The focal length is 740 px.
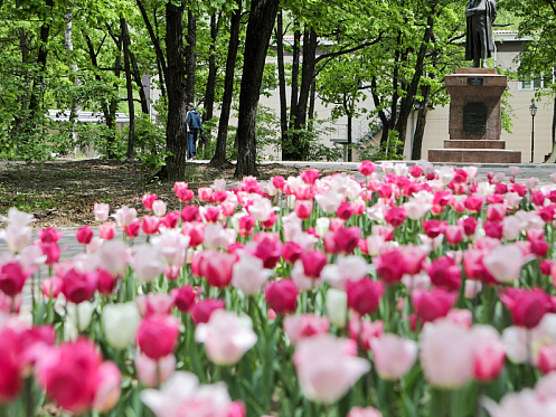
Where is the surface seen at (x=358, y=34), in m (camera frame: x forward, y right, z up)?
(26.21, 2.86, 6.21)

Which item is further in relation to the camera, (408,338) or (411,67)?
(411,67)

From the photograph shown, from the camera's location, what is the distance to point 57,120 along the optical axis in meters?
13.3

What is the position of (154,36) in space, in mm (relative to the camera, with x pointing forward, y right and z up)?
(20258, -3409, 4771)

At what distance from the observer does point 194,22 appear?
23428mm

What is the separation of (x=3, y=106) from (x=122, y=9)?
596 centimetres

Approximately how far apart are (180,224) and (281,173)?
427 inches

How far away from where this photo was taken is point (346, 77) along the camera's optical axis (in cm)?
3056

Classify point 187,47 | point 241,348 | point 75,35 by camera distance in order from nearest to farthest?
point 241,348 → point 187,47 → point 75,35

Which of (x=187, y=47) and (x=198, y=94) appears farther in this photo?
(x=198, y=94)

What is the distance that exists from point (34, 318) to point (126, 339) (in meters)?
1.12

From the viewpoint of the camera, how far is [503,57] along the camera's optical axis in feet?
167

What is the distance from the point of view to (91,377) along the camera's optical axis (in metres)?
1.23

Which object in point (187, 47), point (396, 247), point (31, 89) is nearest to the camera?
point (396, 247)

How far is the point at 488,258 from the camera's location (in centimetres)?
231

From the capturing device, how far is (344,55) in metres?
29.5

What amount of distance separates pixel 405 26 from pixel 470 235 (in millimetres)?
19541

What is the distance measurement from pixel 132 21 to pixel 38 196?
604 inches

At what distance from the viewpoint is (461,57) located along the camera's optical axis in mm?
30327

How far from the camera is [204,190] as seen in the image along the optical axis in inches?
181

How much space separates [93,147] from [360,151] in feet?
49.7

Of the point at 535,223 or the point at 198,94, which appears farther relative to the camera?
the point at 198,94

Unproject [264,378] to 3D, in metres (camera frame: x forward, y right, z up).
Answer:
(2.10, -0.04, -0.48)
